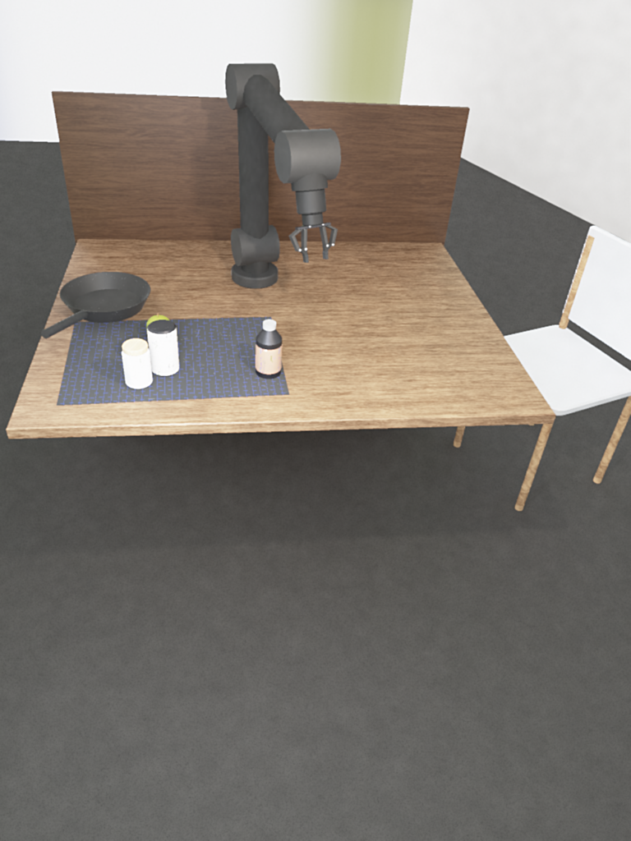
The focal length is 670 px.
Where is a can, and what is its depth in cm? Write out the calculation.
Location: (163, 347)
Endpoints: (161, 319), (165, 375)
Span in the image = √((165 - 161)² + (375 - 319)²) = 56 px
Actual span ≈ 13.2 cm
Depth = focal length × actual span / span in the image = 670 × 13.2 / 56 = 157.9 cm
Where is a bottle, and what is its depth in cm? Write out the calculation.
Location: (269, 351)
Endpoints: (269, 319), (269, 379)
Span in the image = 379 - 319 = 60 px
Actual span ≈ 14.6 cm
Depth = focal length × actual span / span in the image = 670 × 14.6 / 60 = 163.0 cm
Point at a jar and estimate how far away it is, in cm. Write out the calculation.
Location: (136, 363)
Endpoints: (134, 339), (140, 387)
Span in the image = √((140 - 134)² + (387 - 339)²) = 48 px
Actual span ≈ 11.1 cm
Depth = focal length × actual span / span in the image = 670 × 11.1 / 48 = 154.9 cm
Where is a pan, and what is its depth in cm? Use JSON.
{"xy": [101, 299], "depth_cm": 188.4}
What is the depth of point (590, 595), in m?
2.114
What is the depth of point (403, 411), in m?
1.561
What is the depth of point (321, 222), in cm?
154.0
